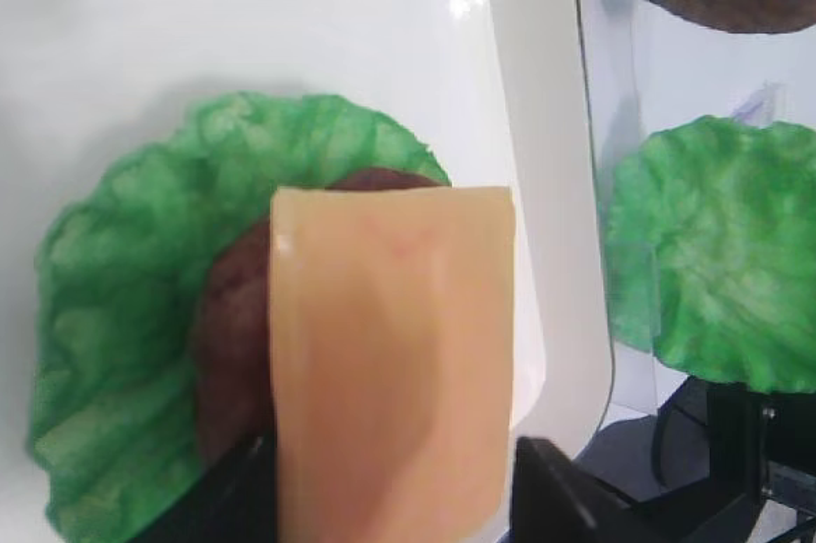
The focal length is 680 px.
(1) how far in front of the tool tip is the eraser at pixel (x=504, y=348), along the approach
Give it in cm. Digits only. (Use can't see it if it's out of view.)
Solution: can't see it
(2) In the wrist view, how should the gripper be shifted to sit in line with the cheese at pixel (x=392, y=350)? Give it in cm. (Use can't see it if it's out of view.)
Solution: 0.1 to the left, 1.4 up
